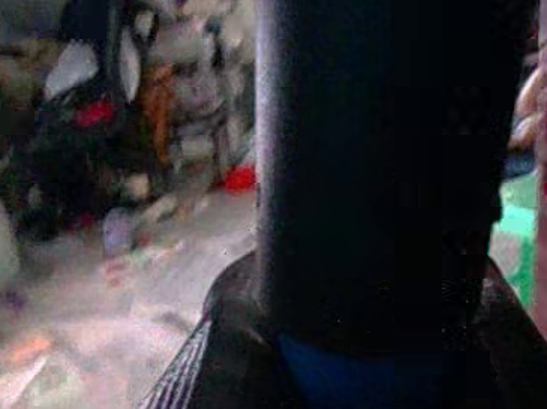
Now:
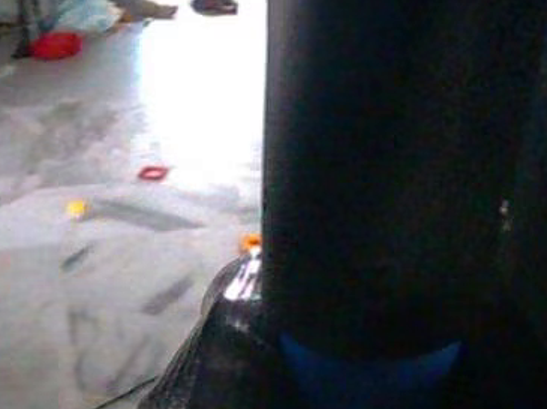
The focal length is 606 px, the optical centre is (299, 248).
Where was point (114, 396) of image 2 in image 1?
out of view
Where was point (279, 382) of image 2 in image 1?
on the gripper
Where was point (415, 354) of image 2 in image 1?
on the gripper
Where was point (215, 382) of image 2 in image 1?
on the gripper
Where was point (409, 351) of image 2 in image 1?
on the gripper
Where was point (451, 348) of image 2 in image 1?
on the gripper
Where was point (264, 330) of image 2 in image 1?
on the gripper
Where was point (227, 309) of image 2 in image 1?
on the gripper
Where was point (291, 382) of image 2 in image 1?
on the gripper
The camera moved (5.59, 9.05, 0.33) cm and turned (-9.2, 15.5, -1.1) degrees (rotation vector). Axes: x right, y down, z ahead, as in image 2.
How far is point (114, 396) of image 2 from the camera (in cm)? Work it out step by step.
In image 1: out of view, so can't triangulate
Depth ≈ 108.2 cm
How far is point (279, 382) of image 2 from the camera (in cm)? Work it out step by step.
In image 1: it moves with the camera, so can't triangulate
Depth ≈ 6.4 cm
